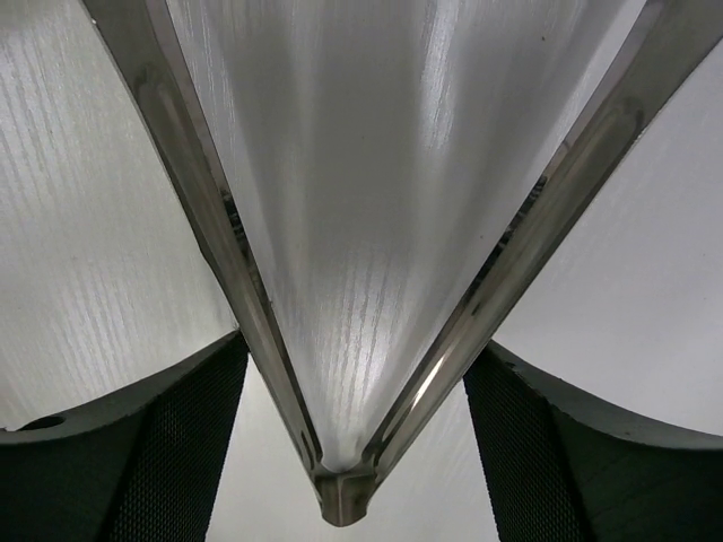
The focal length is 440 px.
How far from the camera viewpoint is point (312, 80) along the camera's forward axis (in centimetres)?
9.5

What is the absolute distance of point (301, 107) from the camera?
0.323 feet

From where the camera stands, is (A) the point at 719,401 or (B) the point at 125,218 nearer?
(B) the point at 125,218

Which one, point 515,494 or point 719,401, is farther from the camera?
point 719,401

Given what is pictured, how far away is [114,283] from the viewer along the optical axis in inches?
5.05

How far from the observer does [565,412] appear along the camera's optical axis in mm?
80

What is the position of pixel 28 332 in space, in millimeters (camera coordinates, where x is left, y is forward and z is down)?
(106, 139, 18)

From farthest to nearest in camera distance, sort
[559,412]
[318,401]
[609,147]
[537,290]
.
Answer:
1. [318,401]
2. [537,290]
3. [609,147]
4. [559,412]

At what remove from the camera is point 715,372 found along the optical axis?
6.65 inches

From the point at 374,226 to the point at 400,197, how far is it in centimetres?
1.1

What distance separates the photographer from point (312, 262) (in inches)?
4.97

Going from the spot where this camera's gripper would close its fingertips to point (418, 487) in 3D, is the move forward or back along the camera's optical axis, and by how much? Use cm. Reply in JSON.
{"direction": "forward", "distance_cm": 6.9}

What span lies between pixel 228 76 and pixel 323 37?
0.022 m

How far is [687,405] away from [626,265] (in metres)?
0.095

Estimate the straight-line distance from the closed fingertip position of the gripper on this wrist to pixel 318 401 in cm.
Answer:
3.7

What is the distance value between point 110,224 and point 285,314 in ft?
0.179

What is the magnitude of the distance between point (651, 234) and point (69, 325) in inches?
6.99

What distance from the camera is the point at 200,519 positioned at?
107 millimetres

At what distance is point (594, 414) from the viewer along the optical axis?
78 millimetres

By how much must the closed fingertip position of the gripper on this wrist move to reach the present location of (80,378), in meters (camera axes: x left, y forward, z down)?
(0.095, 0.006, 0.017)

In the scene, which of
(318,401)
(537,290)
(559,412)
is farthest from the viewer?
(318,401)

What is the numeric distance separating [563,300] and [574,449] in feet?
0.260

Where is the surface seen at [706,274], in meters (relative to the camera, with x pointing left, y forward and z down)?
(-0.108, 0.137, 0.000)

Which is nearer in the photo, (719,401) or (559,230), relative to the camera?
(559,230)

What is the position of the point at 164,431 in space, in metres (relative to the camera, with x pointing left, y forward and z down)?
(0.039, 0.086, 0.031)

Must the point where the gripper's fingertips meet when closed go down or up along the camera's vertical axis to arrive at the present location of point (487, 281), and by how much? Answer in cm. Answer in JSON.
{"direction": "up", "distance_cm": 1.8}

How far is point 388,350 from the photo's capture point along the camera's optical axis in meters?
0.152
